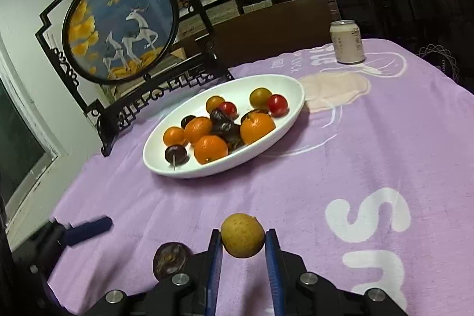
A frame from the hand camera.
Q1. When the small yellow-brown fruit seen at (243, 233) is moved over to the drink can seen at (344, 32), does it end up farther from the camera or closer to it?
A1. Farther

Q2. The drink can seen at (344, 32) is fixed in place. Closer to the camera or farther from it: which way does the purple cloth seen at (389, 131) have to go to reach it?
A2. Farther

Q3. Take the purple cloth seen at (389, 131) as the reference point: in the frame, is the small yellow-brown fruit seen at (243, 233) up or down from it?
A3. Down

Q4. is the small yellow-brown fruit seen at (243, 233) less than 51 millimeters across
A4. Yes

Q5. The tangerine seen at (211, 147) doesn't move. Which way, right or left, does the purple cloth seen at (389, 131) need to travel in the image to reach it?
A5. Left

